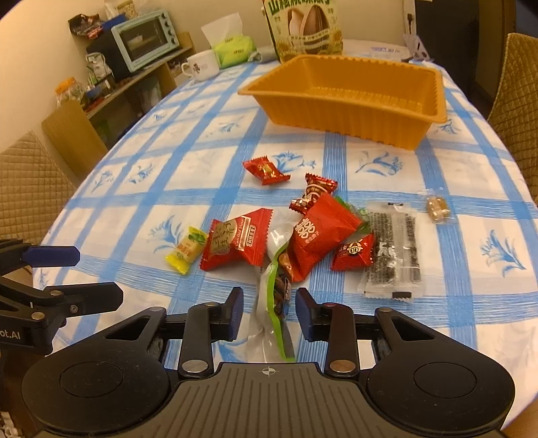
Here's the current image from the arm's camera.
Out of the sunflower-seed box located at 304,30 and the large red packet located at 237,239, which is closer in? The large red packet
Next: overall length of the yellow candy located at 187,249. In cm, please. 4.8 cm
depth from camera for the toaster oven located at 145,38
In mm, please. 954 mm
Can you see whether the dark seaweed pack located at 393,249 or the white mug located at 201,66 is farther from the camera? The white mug
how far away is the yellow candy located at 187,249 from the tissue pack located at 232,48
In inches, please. 28.7 in
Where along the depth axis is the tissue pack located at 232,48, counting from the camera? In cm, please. 64.2 cm
